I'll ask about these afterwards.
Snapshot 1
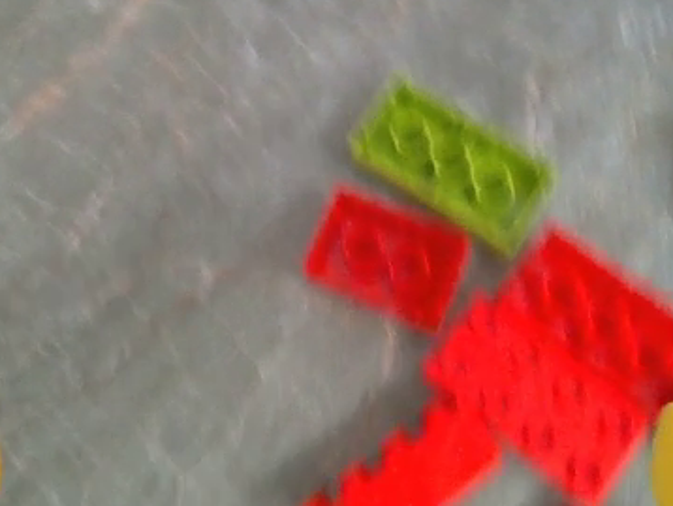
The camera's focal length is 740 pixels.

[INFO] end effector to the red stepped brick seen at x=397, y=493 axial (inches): 3.1
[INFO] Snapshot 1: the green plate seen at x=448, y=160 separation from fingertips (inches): 6.7
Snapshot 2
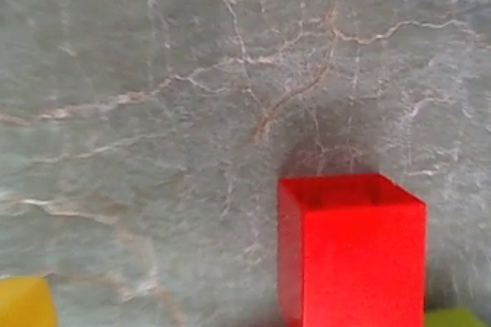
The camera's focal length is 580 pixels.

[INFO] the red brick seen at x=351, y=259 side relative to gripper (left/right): right
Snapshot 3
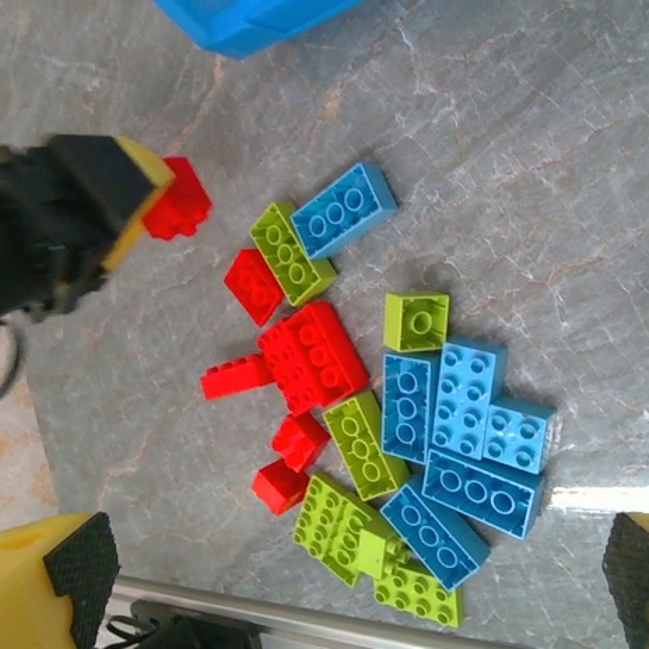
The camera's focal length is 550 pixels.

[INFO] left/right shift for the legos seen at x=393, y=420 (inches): right 0.9
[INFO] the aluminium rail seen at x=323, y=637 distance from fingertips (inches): 15.9
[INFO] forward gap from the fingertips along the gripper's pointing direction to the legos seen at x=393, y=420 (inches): 8.4
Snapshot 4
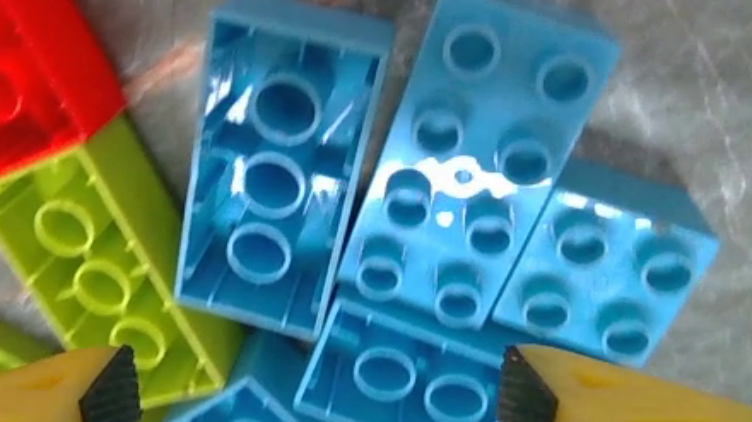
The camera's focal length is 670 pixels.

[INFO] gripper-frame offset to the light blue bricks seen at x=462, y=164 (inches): right 1.0, up 0.5, forward 1.4
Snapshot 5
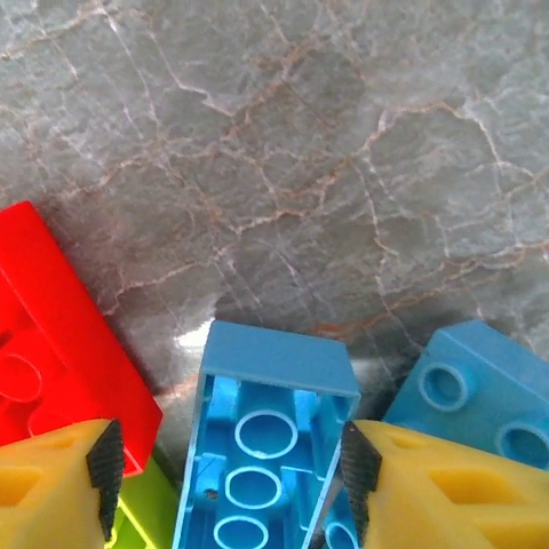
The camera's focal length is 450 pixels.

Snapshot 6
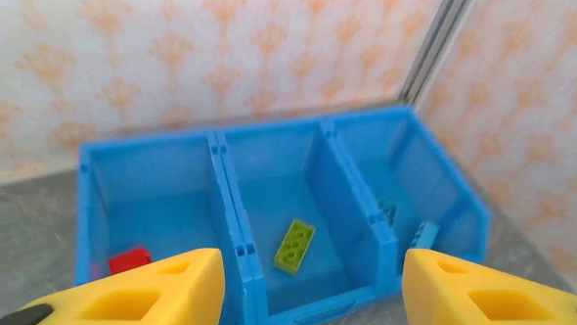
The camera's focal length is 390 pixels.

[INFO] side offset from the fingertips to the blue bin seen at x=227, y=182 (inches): left 3.9
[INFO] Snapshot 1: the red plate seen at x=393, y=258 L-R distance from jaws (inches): right 0.9
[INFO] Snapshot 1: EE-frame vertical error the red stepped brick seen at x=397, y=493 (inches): down 4.1
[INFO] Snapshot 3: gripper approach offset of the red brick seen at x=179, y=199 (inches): 10.5
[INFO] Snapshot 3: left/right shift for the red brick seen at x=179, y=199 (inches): left 4.3
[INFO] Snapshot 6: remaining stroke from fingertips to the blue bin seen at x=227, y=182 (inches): 11.7
